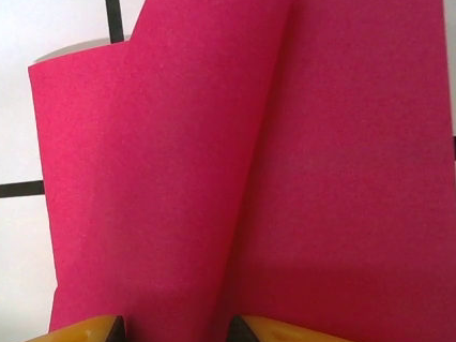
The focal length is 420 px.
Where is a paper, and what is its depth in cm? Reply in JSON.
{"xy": [231, 169], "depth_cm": 8.3}
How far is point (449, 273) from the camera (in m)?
0.07
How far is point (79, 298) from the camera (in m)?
0.11
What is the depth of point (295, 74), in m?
0.08
